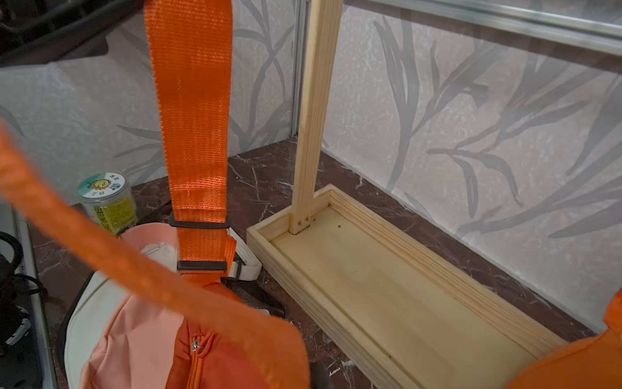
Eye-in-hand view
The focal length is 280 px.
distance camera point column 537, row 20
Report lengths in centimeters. approx. 44.8 centimetres
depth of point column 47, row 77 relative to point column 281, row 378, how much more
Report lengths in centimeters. approx. 44.8 centimetres
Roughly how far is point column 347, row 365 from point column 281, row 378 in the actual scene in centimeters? approx. 37.8 centimetres
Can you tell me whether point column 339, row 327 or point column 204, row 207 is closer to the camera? point column 204, row 207
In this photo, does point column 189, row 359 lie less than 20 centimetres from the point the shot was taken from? no
